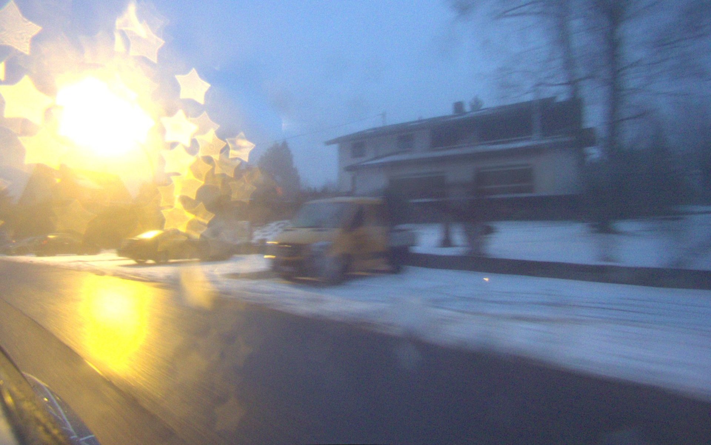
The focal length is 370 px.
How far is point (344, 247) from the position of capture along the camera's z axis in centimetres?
915

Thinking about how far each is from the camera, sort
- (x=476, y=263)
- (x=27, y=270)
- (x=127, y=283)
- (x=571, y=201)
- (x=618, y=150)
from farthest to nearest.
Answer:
(x=571, y=201) > (x=27, y=270) > (x=618, y=150) > (x=476, y=263) > (x=127, y=283)

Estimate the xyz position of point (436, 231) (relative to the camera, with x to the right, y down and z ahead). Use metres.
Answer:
(4.59, 0.51, 19.68)

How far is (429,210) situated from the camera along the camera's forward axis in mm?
24433

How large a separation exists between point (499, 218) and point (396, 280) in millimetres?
3967

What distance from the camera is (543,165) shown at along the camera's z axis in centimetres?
2065

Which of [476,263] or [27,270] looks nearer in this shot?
[476,263]

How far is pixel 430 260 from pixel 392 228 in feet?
7.92

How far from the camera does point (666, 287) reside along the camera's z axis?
823 cm

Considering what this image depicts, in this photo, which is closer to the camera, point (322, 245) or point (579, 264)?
point (322, 245)

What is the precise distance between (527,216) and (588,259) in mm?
12029

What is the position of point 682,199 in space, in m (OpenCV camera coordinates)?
(7.21, -0.46, 8.01)

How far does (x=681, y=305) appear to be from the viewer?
6.85 m

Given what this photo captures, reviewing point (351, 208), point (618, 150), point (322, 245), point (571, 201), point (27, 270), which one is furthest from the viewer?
point (571, 201)

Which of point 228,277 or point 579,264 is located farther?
point 228,277

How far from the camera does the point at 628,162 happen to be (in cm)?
1260

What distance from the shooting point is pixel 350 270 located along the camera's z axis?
368 inches

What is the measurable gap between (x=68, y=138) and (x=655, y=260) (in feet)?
37.2

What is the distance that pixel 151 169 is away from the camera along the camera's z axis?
25018mm

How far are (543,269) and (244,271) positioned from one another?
9122mm

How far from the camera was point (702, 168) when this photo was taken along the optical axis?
25.2 feet

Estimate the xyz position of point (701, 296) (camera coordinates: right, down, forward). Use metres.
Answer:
(6.76, 1.41, 7.11)

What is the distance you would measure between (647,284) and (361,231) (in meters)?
6.82
